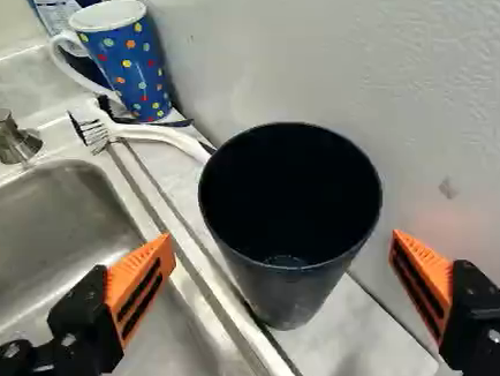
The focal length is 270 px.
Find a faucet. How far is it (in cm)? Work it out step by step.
Pixel: (16, 144)
Edge pixels: (4, 108), (4, 163)
Span in pixels = 163 - 108 = 55 px
True span ≈ 7.3 cm
Distance = focal length × true span / span in pixels = 270 × 7.3 / 55 = 35.8 cm
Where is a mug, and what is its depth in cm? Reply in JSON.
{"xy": [111, 31], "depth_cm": 30.7}
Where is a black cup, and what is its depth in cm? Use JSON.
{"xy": [289, 193], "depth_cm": 19.5}
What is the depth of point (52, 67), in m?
0.41
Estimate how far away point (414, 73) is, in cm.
12.2
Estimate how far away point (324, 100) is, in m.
0.18
